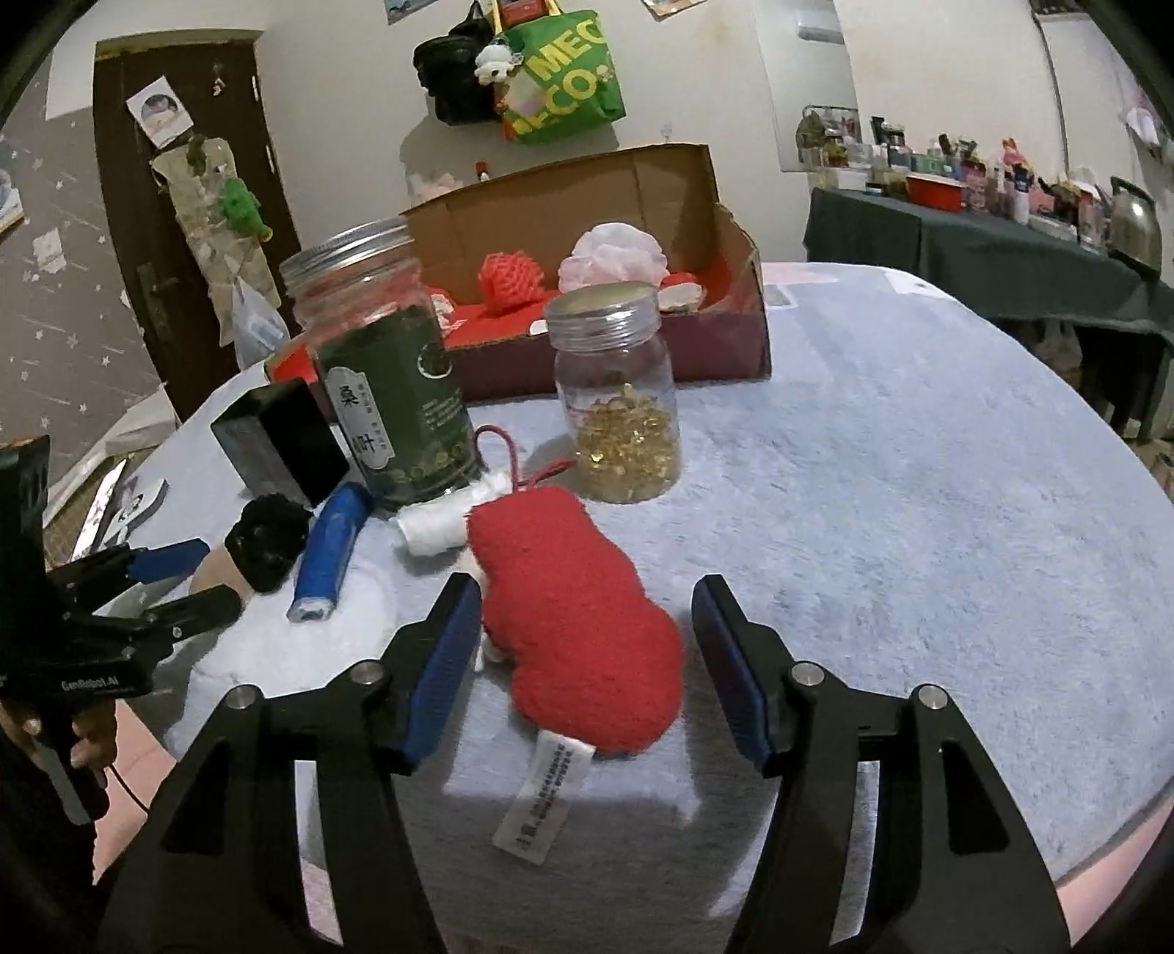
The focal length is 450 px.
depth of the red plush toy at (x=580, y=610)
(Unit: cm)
Roughly 10 cm.

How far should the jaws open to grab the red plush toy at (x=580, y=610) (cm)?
Roughly 4 cm.

